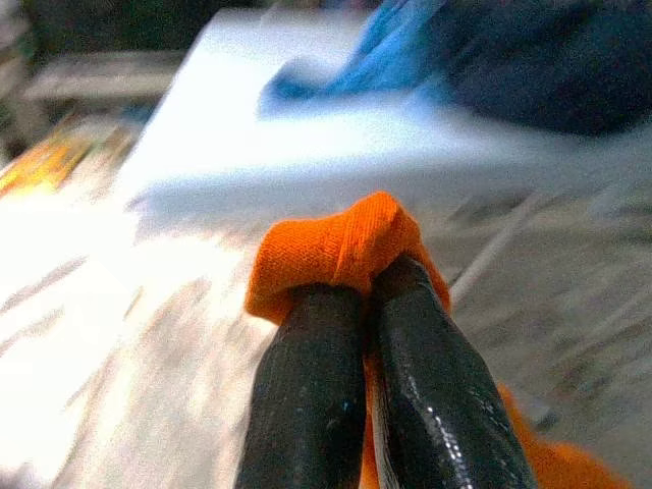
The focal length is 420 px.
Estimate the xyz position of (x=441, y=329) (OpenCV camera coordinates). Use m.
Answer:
(0.017, 0.013, 0.064)

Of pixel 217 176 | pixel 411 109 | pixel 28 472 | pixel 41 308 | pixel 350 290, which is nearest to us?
pixel 350 290

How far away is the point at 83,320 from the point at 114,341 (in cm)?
13.7

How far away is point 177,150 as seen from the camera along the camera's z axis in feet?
1.061

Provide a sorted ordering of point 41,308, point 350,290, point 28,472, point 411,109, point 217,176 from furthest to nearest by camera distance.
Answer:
point 41,308
point 28,472
point 411,109
point 217,176
point 350,290

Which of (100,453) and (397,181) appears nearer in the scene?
(397,181)

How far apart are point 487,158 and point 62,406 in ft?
3.390

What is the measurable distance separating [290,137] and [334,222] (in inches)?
11.37

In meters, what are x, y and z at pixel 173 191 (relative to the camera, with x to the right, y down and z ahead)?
(-0.115, -0.040, 0.302)

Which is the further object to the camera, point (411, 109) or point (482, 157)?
point (411, 109)

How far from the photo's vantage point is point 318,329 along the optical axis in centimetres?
6.5

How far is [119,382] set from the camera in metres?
0.967

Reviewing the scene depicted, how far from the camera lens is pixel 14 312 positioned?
3.734 ft

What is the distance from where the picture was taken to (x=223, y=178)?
0.302 meters

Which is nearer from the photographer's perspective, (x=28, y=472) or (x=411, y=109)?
(x=411, y=109)

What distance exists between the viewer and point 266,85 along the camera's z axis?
457mm

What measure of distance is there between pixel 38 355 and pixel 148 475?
468 millimetres

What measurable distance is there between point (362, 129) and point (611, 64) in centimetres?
19.2

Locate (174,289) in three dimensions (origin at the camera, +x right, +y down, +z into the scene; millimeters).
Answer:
(-462, 134, 1221)

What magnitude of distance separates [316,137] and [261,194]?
0.073 metres

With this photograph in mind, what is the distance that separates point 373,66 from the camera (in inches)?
17.04

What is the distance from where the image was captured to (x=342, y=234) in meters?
0.072

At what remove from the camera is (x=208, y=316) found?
3.731ft
